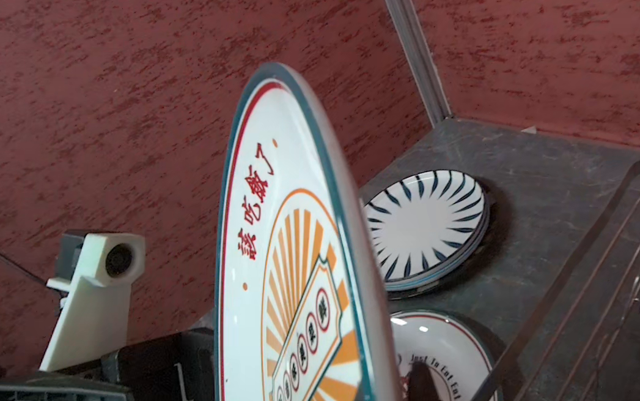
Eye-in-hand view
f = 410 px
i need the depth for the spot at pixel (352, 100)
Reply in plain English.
Around 776mm.
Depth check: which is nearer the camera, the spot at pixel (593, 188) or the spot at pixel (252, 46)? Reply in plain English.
It's the spot at pixel (593, 188).
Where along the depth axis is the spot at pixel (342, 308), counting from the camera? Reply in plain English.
About 119mm from the camera.
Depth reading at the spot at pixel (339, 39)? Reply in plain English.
It's about 735mm away.
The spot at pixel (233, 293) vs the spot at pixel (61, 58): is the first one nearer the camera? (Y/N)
Y
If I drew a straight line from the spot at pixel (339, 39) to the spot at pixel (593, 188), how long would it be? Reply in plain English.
Estimated: 483mm.
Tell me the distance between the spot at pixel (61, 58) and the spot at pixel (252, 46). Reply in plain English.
The distance is about 251mm.
